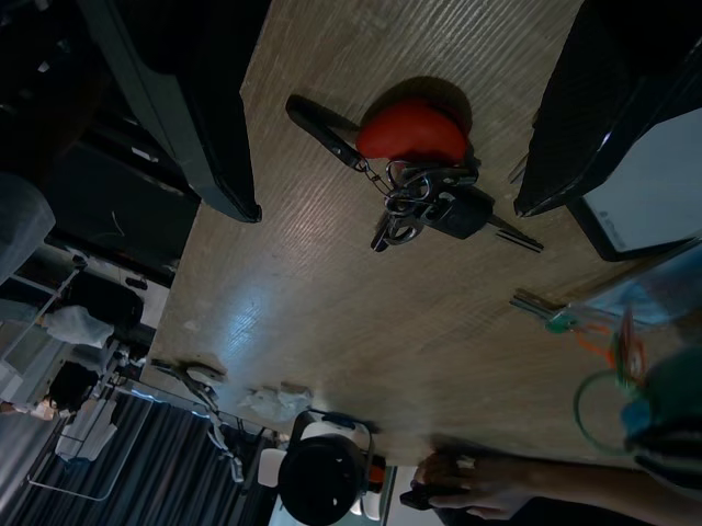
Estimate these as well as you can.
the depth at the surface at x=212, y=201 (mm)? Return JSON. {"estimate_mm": 93}
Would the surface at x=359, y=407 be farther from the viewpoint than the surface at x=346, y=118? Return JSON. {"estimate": true}
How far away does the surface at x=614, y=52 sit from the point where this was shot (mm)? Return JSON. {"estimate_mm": 70}
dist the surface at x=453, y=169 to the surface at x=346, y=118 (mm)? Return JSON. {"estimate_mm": 56}
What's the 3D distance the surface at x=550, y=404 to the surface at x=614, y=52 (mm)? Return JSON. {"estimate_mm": 514}
